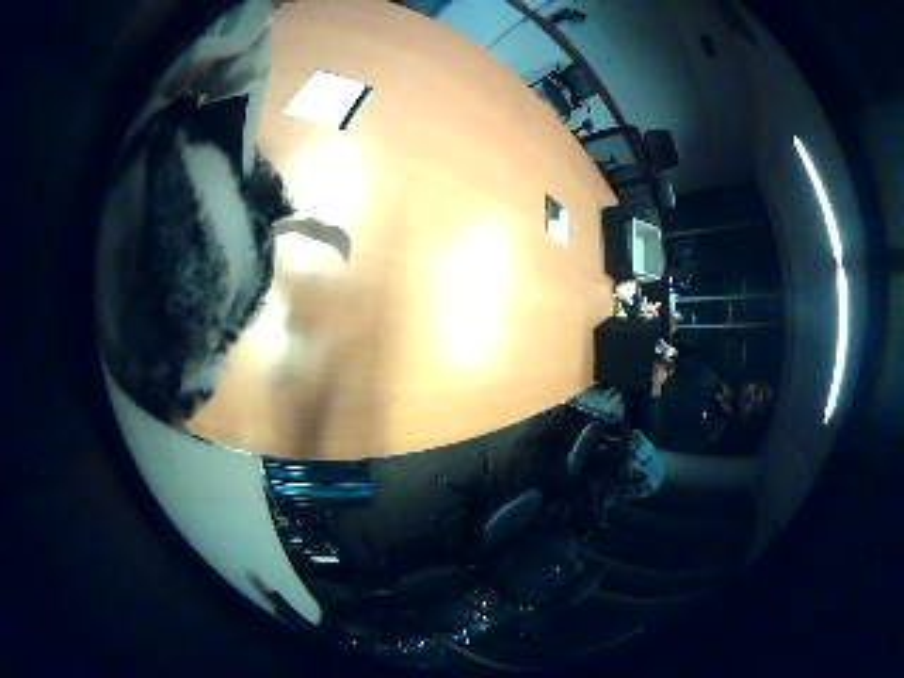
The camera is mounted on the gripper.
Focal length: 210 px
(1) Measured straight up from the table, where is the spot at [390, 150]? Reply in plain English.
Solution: Relative to the table, the height of the spot at [390, 150] is 0.000 m.
